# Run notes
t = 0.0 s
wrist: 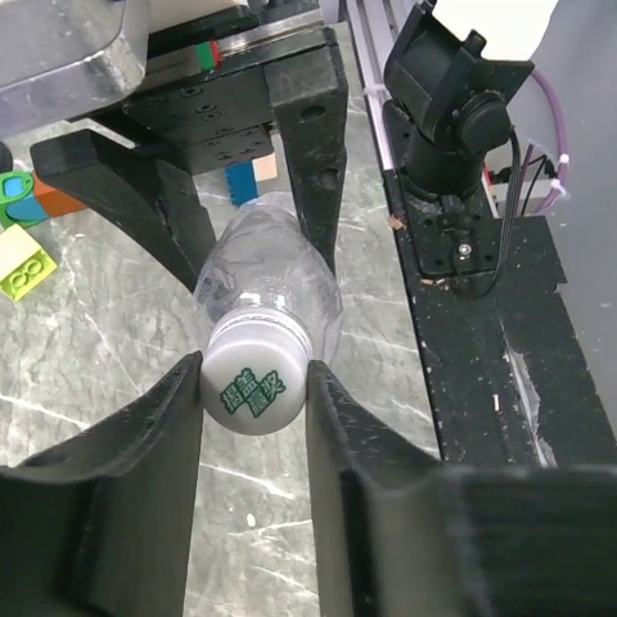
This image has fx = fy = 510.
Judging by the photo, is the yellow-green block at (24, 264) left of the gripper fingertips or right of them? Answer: left
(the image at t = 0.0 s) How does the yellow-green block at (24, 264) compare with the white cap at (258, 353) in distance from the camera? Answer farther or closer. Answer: farther
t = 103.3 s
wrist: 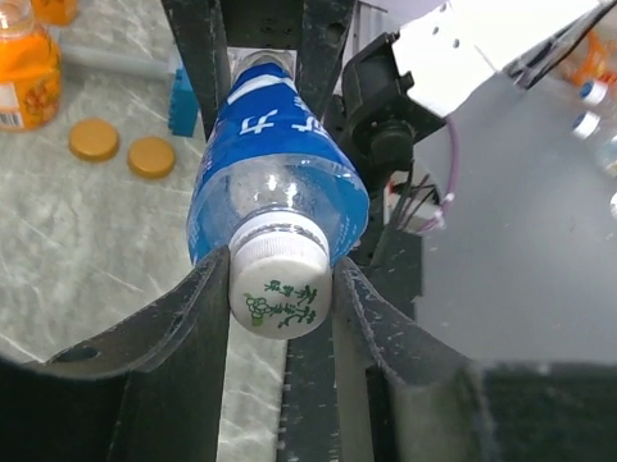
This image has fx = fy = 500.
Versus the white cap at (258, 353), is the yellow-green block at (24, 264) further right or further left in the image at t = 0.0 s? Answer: left
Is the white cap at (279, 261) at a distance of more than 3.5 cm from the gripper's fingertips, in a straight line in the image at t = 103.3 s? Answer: no
